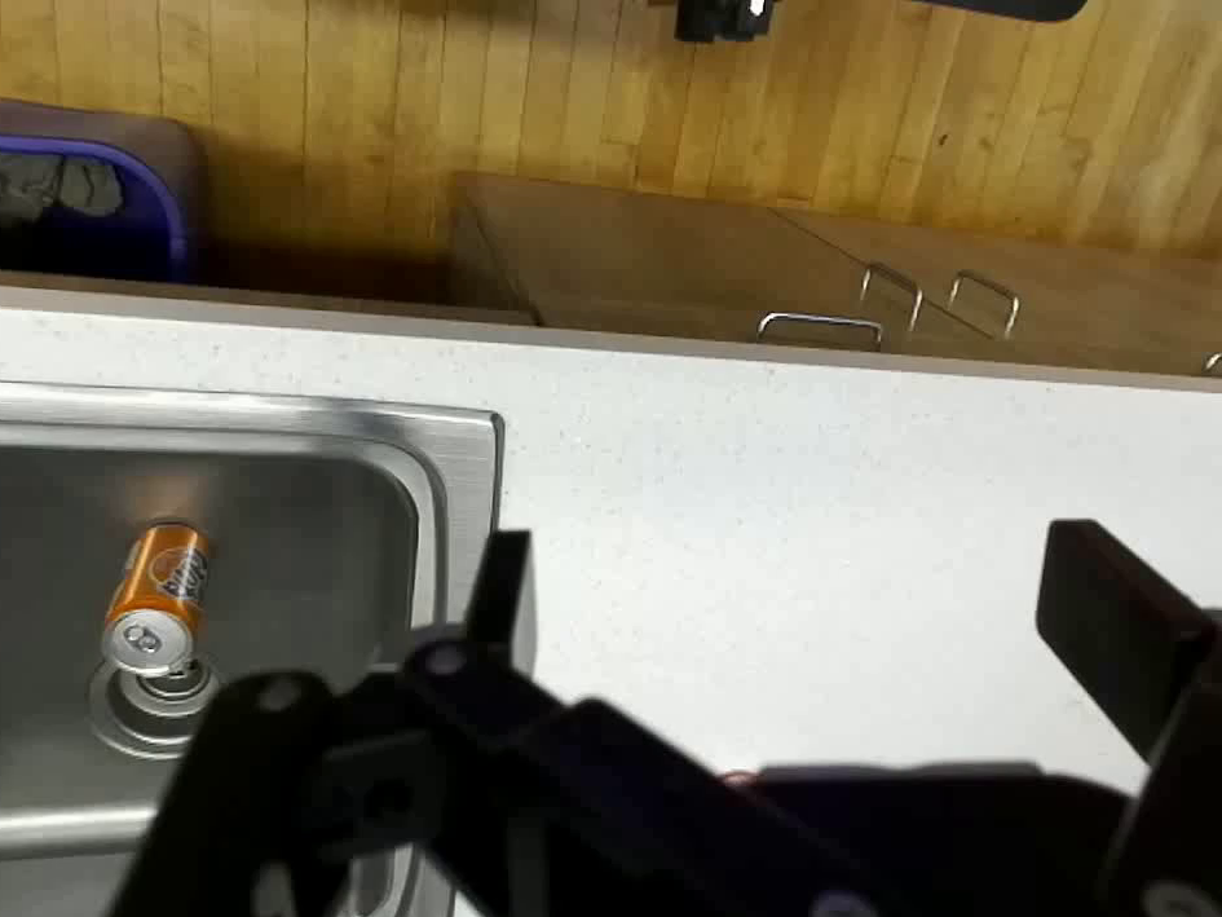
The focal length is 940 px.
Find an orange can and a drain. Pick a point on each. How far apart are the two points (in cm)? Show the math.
Orange can: at (155, 612), depth ≈ 60.4 cm
Drain: at (144, 706), depth ≈ 78.3 cm
Difference across the image ≈ 14.4 cm
Depth difference = 78.3 - 60.4 = 17.9 cm
Total distance = sqrt(difference across the image^2 + depth difference^2) = sqrt(14.4^2 + 17.9^2) = 23.0 cm
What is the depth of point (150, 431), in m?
0.53
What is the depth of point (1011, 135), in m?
1.45
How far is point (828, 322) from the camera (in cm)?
76.7
